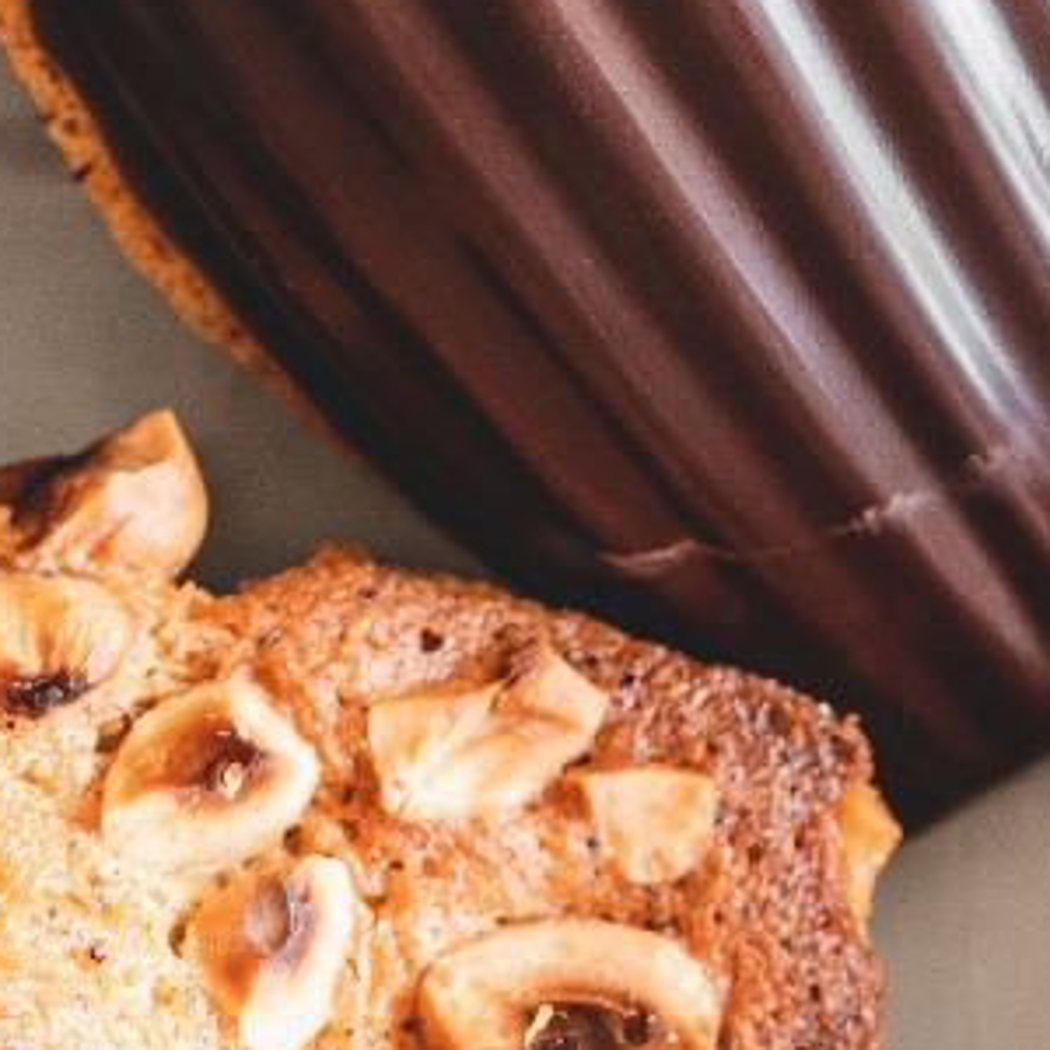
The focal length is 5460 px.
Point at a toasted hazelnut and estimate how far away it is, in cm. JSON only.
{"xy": [568, 1027], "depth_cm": 23.6}
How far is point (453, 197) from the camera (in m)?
0.233
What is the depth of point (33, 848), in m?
0.229
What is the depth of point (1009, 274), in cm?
23.5
